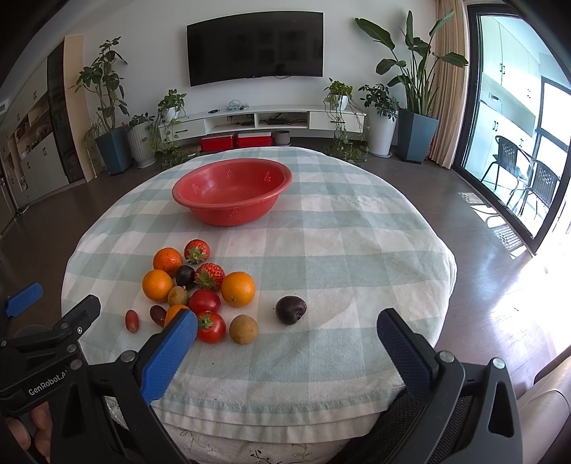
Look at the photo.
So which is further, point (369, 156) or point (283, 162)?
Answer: point (369, 156)
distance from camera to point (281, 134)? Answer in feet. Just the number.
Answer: 6.5
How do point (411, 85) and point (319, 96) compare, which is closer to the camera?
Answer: point (411, 85)
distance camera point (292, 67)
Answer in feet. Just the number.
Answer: 5.2
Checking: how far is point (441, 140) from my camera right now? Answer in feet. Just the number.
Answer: 5.8
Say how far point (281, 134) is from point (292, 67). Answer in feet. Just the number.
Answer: 2.4
